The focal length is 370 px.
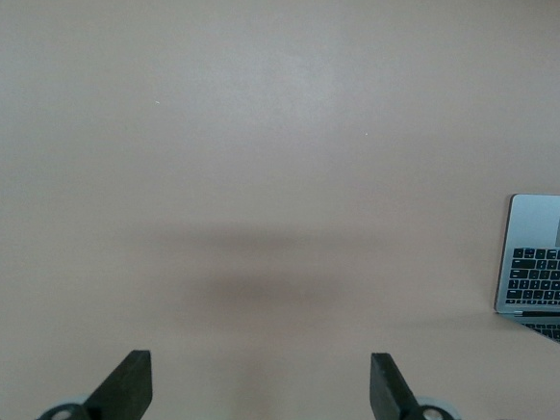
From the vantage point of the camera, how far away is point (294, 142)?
1.943 ft

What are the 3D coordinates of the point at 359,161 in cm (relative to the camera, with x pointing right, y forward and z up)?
(12.7, 59.8, 7.8)

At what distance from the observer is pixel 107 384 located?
0.121 meters

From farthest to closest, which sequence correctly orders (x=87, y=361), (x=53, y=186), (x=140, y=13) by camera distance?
(x=87, y=361)
(x=53, y=186)
(x=140, y=13)

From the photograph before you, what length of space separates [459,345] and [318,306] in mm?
265

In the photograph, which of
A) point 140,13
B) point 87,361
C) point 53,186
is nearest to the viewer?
point 140,13

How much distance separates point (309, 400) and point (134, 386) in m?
0.611

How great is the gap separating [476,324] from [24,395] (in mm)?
815

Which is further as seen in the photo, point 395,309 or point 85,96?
point 395,309

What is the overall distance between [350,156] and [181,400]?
0.522 m

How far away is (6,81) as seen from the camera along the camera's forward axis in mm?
575

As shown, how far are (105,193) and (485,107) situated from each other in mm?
622

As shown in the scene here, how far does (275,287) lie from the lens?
2.069 ft

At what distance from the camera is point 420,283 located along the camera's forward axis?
631 mm

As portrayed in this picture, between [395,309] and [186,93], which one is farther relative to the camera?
[395,309]

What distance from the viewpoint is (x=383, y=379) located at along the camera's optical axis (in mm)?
127

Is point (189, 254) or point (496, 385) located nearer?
point (189, 254)

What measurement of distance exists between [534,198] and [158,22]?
0.658m

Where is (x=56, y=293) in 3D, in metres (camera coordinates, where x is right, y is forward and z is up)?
(-0.380, 0.631, -0.141)

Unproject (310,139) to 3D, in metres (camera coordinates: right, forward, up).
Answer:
(0.048, 0.591, 0.111)

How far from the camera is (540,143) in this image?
1.950 ft

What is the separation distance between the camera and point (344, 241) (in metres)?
0.618

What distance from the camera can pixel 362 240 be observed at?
619 millimetres
